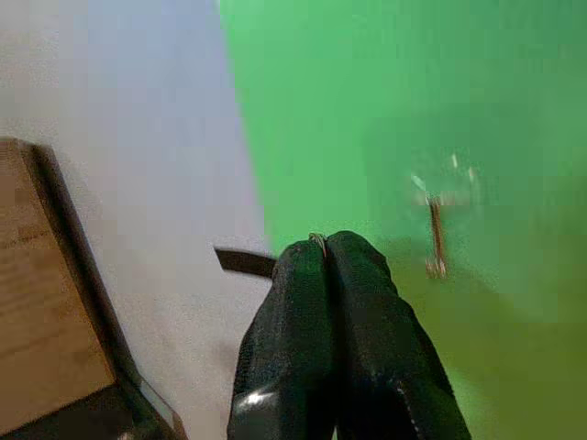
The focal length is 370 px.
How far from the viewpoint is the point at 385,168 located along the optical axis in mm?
123

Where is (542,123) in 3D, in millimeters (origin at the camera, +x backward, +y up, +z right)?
(-87, 22, 59)

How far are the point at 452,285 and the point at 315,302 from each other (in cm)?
6.6

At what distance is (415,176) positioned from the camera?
11.5cm

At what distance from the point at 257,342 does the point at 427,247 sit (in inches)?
2.91

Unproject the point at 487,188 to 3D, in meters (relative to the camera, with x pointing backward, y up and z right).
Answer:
(-0.100, 0.007, 0.053)

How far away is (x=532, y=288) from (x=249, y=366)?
0.081m

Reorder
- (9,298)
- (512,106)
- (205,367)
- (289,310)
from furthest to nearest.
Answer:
(9,298), (205,367), (512,106), (289,310)

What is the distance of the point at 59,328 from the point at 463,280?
2.071ft

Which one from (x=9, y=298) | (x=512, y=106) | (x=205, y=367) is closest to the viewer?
(x=512, y=106)

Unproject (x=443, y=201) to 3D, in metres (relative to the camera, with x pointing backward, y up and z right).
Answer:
(-0.110, 0.004, 0.045)

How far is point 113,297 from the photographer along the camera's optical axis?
0.617 m

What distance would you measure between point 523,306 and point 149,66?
247 mm

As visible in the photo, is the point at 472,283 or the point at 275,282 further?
the point at 472,283

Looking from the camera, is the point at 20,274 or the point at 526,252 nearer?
the point at 526,252

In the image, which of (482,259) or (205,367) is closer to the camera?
(482,259)

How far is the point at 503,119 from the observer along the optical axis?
0.093m

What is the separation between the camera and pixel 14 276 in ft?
1.764

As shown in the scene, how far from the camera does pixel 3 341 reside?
538 millimetres

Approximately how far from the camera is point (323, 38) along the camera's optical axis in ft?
0.418

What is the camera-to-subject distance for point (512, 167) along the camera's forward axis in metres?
0.094

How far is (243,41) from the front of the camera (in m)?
0.163
